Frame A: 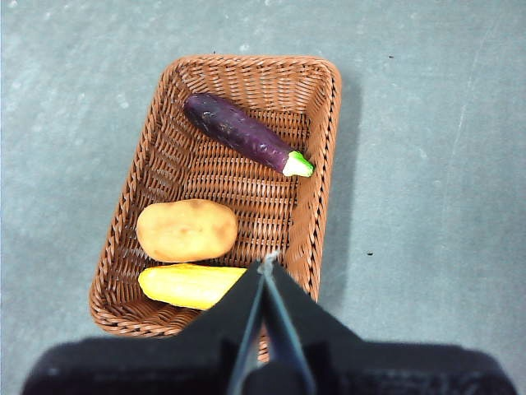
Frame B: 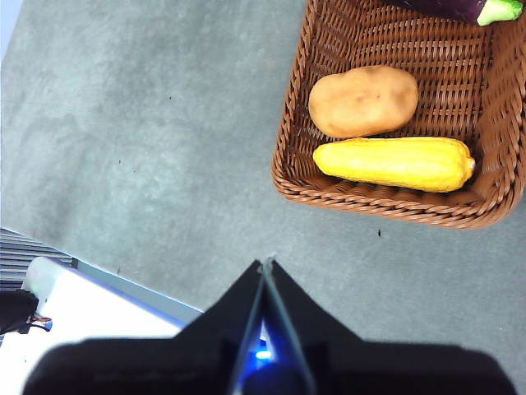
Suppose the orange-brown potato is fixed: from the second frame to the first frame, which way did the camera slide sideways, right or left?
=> right
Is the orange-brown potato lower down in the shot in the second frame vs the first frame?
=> no
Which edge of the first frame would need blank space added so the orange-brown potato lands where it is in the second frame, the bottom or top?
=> bottom
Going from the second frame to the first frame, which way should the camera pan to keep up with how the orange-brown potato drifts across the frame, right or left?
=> left
